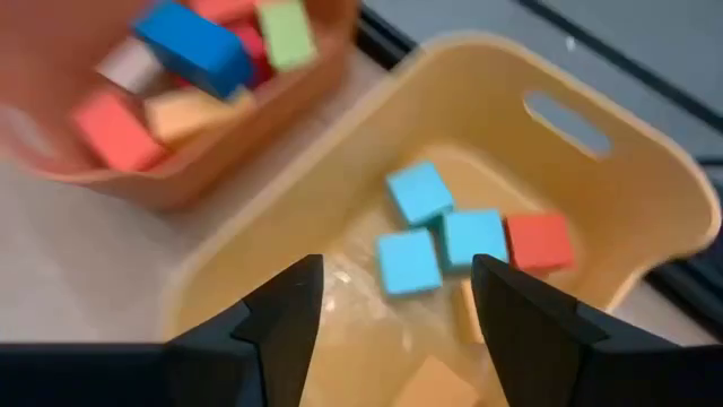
Prompt: At what distance from the camera does the yellow bin near <633, 170> appear in mm? Answer in a sentence.
Response: It's 165 millimeters away.

Prompt: At what distance from the camera does the orange bin near <170, 102> appear in mm? Answer in a sentence.
Response: It's 224 millimeters away.

Prompt: At what distance from the camera does the red cube near <538, 241> appear in mm? Answer in a sentence.
Response: It's 188 millimeters away.

Prompt: What does the red cube near <538, 241> measure across in mm? Tell me briefly.
Response: Around 31 millimeters, I'd say.

